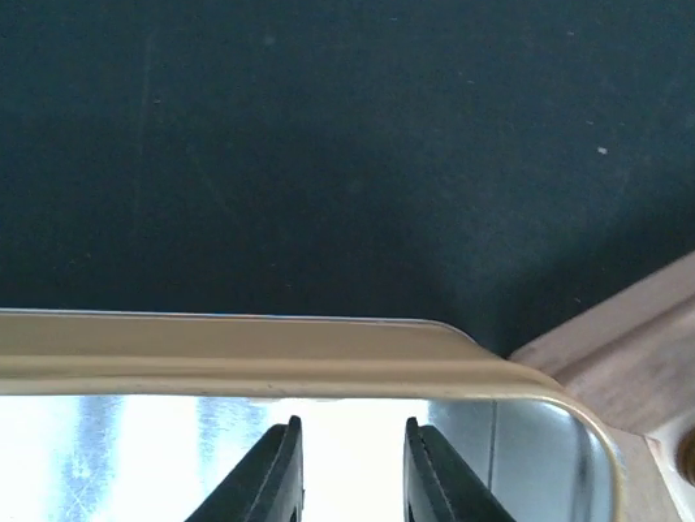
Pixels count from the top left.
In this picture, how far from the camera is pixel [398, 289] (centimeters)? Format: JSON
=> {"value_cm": 13.5}
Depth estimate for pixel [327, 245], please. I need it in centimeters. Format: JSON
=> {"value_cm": 13.2}
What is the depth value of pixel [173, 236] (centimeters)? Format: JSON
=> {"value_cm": 12.7}
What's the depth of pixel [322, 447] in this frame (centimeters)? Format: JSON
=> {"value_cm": 13.3}
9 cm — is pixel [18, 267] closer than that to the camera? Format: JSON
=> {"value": false}
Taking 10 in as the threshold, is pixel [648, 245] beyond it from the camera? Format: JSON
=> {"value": false}
